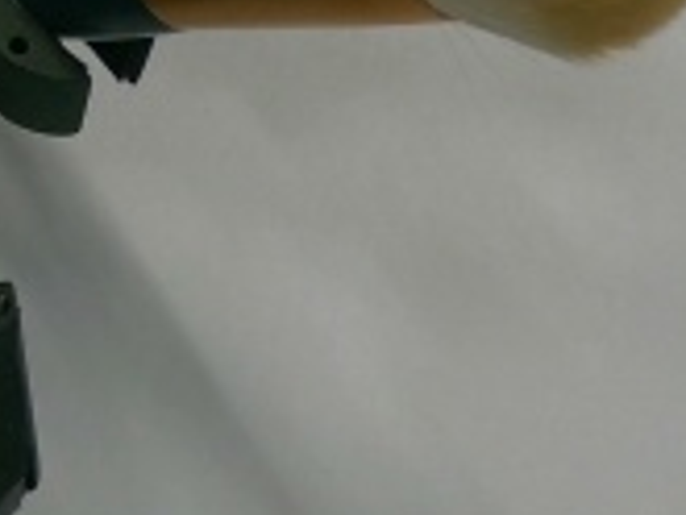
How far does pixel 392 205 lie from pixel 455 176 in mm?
19

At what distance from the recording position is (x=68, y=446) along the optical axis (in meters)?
0.231

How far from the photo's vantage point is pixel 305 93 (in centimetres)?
28.2

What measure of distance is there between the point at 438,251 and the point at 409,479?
0.207 ft

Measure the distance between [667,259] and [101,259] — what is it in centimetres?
15.6

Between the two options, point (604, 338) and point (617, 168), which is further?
point (617, 168)

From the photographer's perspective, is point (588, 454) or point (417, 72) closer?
point (588, 454)

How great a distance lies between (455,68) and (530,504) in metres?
0.136

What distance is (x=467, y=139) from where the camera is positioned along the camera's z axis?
0.850 feet

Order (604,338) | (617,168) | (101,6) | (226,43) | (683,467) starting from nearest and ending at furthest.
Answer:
1. (101,6)
2. (683,467)
3. (604,338)
4. (617,168)
5. (226,43)

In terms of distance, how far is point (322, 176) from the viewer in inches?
10.33

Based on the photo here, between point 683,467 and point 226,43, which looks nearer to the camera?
point 683,467

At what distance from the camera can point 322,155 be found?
10.51 inches

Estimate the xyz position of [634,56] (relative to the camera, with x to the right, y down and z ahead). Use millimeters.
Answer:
(86, -59, 263)

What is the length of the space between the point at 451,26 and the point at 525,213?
76mm

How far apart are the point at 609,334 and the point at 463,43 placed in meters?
0.109

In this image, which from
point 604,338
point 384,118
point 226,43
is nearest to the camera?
point 604,338

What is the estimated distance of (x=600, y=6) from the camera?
7.7 cm

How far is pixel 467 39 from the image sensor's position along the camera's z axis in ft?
0.919

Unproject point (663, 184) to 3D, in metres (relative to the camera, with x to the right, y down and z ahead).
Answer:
(0.086, -0.019, 0.237)

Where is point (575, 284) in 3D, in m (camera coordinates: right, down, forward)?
(0.059, 0.007, 0.227)

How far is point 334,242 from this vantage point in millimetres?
249

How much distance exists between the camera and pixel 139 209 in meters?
0.270
